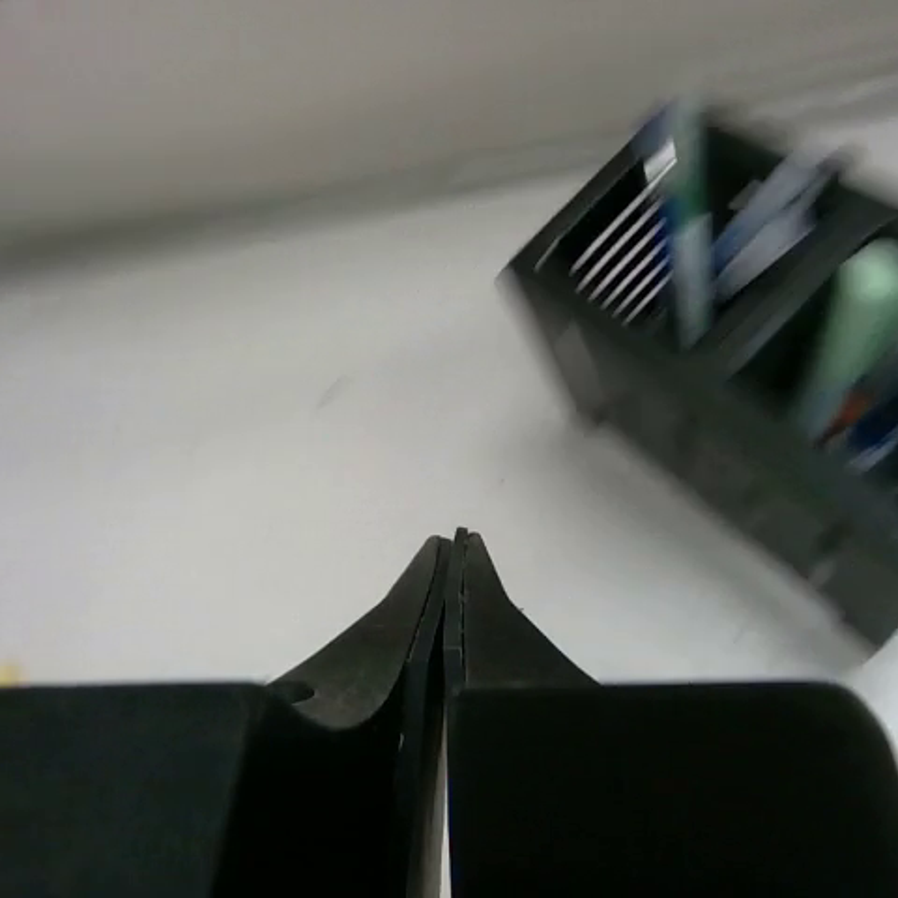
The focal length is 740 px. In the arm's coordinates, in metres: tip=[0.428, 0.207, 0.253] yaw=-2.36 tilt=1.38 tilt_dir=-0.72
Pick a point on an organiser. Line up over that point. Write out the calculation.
Organiser: pixel (872, 543)
Spot straight below the gripper: (639, 713)
Offset right in the image ≈ 0.093 m
Offset up in the image ≈ 0.028 m
Image right, in the arm's axes = (cos(yaw), sin(yaw)) = (cos(-2.36), sin(-2.36)) = (-0.710, -0.704)
Image up, in the arm's axes = (-sin(yaw), cos(yaw)) = (0.704, -0.710)
Move = offset right · image right + offset up · image up = 0.093 · (-0.710, -0.704) + 0.028 · (0.704, -0.710) = (-0.046, -0.085) m
Goal = tip + move = (0.428, 0.207) + (-0.046, -0.085) = (0.382, 0.122) m
Distance to move = √((-0.046)² + (-0.085)²) = 0.097 m
Lined up already (within 0.02 m)? 0.097 ≥ 0.02, so no
